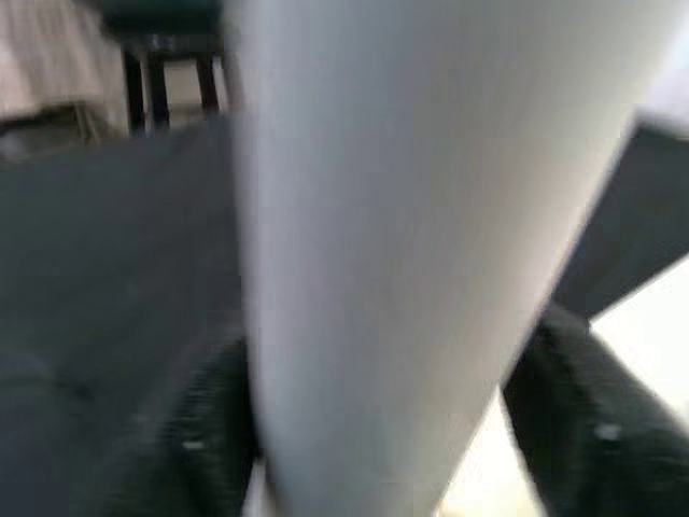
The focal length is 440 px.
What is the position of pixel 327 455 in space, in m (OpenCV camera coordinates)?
(-0.002, 0.030, 0.065)

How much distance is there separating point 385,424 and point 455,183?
0.114 ft

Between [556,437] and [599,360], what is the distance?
13 mm

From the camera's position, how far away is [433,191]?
0.055 meters

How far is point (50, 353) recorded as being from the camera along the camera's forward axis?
0.662 feet

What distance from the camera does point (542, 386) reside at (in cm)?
6.5

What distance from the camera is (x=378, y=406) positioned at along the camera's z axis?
0.197 feet

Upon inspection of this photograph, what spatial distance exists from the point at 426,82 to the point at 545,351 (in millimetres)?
44

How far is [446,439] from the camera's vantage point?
6.8 centimetres

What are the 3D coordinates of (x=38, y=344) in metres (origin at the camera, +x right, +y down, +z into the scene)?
(-0.144, 0.042, 0.205)

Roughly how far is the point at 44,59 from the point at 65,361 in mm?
823

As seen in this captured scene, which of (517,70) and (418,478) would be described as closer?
(517,70)

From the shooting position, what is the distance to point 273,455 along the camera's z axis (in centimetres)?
6.8

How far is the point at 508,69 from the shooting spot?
0.047 m

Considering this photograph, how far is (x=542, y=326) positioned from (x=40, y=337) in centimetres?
22.6

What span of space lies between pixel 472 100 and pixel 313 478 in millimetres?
58

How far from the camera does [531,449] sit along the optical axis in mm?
67

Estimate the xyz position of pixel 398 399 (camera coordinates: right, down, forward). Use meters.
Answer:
(0.007, 0.020, 0.060)

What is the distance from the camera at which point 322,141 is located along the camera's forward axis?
55 millimetres
